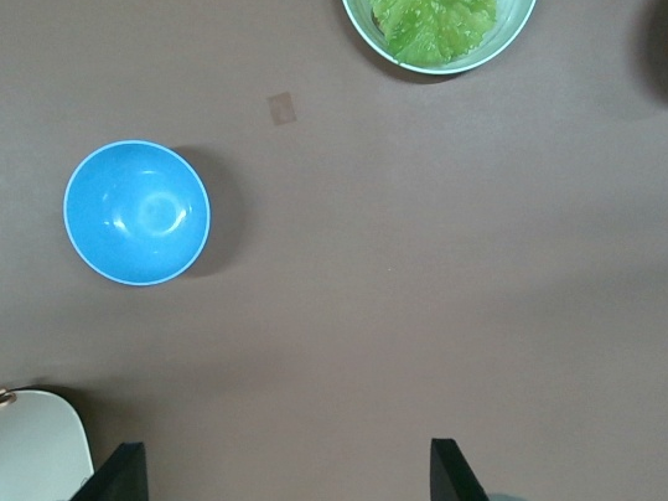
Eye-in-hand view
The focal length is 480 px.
Report the depth value at the point at (206, 134). In inches, please.

Estimated at 19.4 in.

What distance is the point at (554, 119) from the camera at? In inches, please.

20.3 in, roughly.

What depth does the camera see the point at (129, 208) at? In inches, please.

Approximately 19.0 in.

I'd like the distance from the camera to the point at (180, 398). In inches, please.

Around 20.6 in.

I want to know how far the point at (454, 194) is from the camera. In inches, please.

I'd say 20.4 in.

depth of the point at (84, 293)
In inches, please.

19.8 in from the camera.

